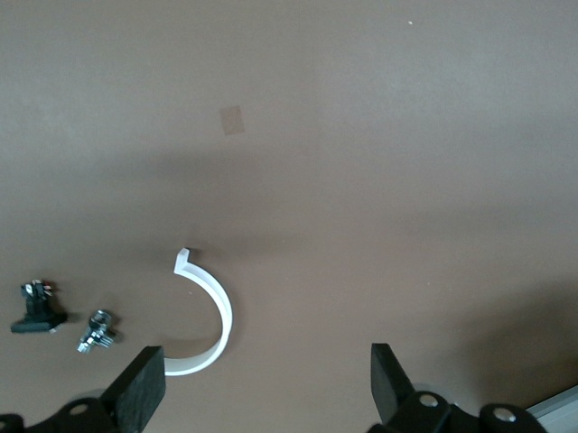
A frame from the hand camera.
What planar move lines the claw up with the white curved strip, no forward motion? left 13.4 cm, down 15.6 cm
